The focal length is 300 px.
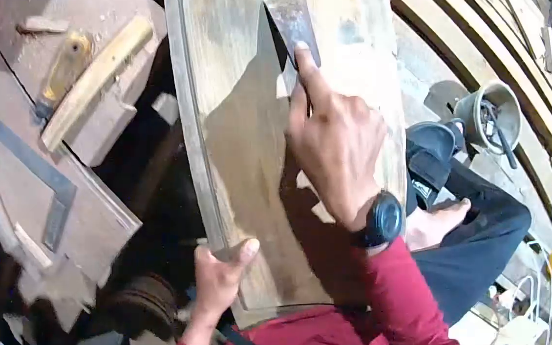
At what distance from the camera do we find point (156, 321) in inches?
32.74

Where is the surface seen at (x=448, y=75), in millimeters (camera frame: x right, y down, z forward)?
(760, -432, 1115)

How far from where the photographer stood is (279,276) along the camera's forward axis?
38.8cm

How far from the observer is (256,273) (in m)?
0.384

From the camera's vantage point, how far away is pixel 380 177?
37.6 centimetres

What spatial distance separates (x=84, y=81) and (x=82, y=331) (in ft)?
2.518

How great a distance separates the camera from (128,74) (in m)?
0.313

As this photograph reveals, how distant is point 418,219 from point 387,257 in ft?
0.911

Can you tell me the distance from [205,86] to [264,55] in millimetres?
74

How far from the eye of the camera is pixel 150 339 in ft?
2.691

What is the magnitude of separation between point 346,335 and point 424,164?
0.325 meters

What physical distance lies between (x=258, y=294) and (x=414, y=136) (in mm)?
373

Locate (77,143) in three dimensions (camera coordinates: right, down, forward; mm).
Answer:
(-253, -38, 320)

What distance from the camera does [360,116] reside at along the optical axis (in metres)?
0.248

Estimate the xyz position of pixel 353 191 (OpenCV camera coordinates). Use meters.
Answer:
(0.071, 0.018, 0.270)

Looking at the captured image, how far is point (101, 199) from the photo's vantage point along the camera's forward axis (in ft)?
1.093

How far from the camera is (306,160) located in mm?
269
